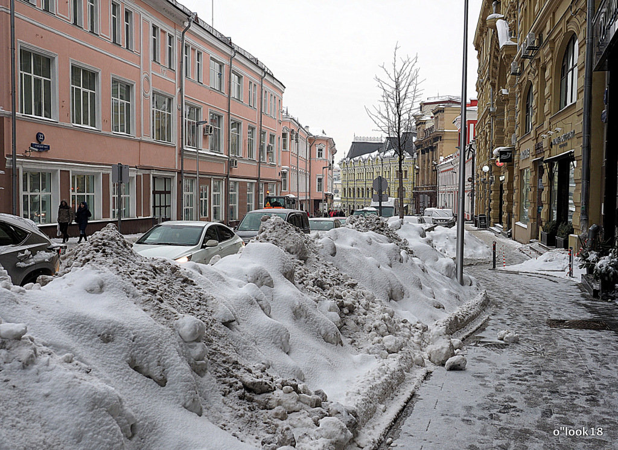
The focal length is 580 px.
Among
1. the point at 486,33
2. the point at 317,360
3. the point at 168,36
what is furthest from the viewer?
the point at 486,33

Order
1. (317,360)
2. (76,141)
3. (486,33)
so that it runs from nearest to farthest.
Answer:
(317,360), (76,141), (486,33)

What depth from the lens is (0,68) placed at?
19.7 meters

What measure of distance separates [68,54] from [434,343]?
21.2 meters

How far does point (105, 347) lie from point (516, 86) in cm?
3150

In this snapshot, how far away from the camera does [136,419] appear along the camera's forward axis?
11.4ft

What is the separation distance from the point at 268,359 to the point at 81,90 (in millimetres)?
22647

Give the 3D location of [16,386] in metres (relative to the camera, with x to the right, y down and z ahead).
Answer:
(-1.57, 0.87, 3.12)

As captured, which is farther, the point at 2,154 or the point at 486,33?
the point at 486,33

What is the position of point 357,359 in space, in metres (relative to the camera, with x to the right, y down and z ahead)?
(0.53, 1.47, 6.38)

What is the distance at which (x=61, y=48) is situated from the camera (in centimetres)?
2297

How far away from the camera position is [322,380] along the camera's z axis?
5.54 meters

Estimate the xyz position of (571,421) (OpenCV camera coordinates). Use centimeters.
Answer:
(239, 179, 528)

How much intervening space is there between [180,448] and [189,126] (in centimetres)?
3333

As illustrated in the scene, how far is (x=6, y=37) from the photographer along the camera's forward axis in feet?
65.3

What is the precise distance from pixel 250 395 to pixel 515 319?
699 centimetres

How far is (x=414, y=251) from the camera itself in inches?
516

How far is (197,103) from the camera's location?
119ft

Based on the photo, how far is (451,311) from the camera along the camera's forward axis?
9.74m

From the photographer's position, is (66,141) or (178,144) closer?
(66,141)

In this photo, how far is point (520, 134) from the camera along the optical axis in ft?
100

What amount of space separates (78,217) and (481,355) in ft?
61.2

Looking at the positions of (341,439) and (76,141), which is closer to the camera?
(341,439)
